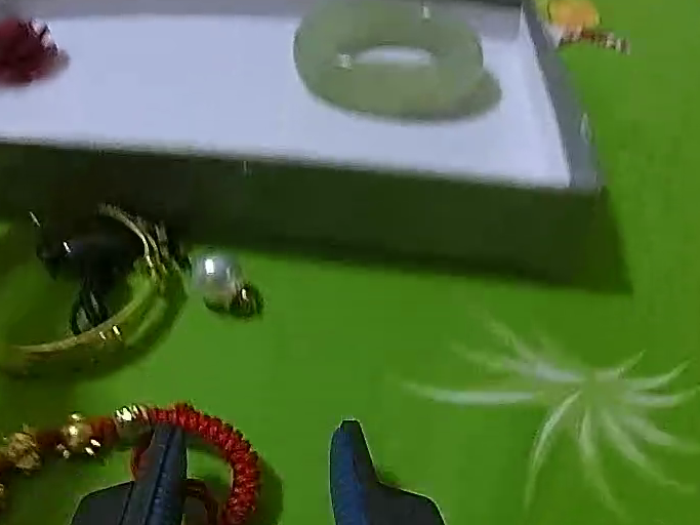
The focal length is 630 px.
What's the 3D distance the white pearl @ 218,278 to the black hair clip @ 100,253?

3.8 centimetres

